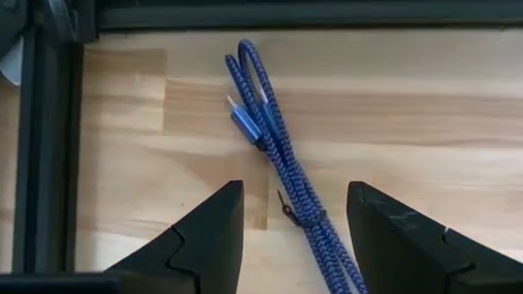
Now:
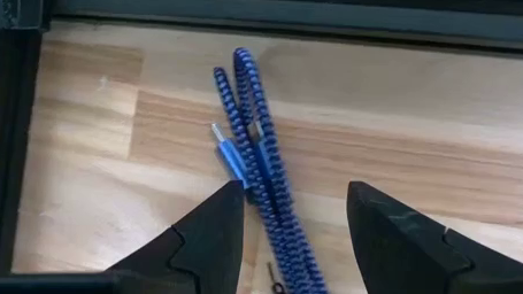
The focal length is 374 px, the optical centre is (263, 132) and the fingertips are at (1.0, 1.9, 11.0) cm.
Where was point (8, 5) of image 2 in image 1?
[70, 24]
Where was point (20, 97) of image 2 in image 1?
[72, 96]
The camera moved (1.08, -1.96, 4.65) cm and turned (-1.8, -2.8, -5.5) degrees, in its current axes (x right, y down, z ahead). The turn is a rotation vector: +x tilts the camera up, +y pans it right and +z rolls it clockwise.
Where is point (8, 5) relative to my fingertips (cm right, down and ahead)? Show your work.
In image 1: (70, 24)
Lens distortion: small
Without the rotation = (70, 24) rotated by (1.8, 2.8, 5.5) degrees = (102, -3)
Parallax in x = 102 - 8 = 94 px
Pixels from centre = 102 - 263 = -161 px
Depth = (focal length * move right - pixels from centre * move ahead) / parallax = (374 * 1.08 - (-161) * 4.65) / 94 = (403.92 - (-748.65)) / 94 = 1152.57 / 94 = 12.3 cm
Right of the camera = (x - centre x) * depth / focal length = (8 - 263) * 12.3 / 374 = -8.4 cm
Down from the camera = (y - centre y) * depth / focal length = (5 - 132) * 12.3 / 374 = -4.2 cm
Offset = (right, down, depth) - fingertips = (-8.4, -4.2, 12.3) - (1.0, 1.9, 11.0) = (-9.4, -6.1, 1.3) cm
Between the fingers? no
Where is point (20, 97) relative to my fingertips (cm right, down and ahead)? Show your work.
In image 1: (72, 96)
Lens distortion: small
Without the rotation = (72, 96) rotated by (1.8, 2.8, 5.5) degrees = (98, 68)
Parallax in x = 98 - 20 = 78 px
Pixels from centre = 98 - 263 = -165 px
Depth = (focal length * move right - pixels from centre * move ahead) / parallax = (374 * 1.08 - (-165) * 4.65) / 78 = (403.92 - (-767.25)) / 78 = 1171.17 / 78 = 15.0 cm
Right of the camera ≈ -9.9 cm
Down from the camera ≈ -1.4 cm
Offset = (right, down, depth) - fingertips = (-9.9, -1.4, 15.0) - (1.0, 1.9, 11.0) = (-10.9, -3.3, 4.0) cm
Between the fingers? no
